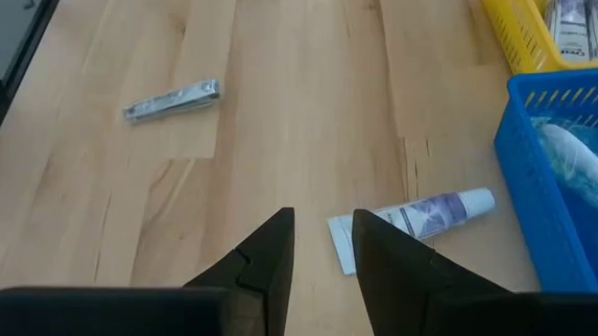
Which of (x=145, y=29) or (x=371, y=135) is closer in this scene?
(x=371, y=135)

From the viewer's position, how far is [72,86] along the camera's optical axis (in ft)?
0.986

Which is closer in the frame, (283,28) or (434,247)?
(434,247)

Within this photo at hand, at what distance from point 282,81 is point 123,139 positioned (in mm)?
137

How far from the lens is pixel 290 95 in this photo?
10.83 inches

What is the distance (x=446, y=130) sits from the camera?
0.250 metres

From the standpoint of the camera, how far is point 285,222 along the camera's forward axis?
9.1 cm

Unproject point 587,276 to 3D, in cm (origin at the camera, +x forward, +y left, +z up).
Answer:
(15.1, -12.9, -4.8)

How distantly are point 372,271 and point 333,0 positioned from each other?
0.975ft

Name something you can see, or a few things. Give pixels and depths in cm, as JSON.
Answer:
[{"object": "mini tube", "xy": [413, 220], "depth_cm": 20.6}]

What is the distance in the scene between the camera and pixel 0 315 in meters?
0.034

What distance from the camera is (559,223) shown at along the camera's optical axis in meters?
0.166

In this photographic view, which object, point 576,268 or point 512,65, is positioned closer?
point 576,268

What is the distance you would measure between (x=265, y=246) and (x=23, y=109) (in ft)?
1.078

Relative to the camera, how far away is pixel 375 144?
0.822ft

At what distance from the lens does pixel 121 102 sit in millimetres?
288

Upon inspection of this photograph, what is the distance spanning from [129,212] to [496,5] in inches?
13.07

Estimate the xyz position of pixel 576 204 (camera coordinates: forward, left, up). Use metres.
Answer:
(0.215, -0.177, -0.023)
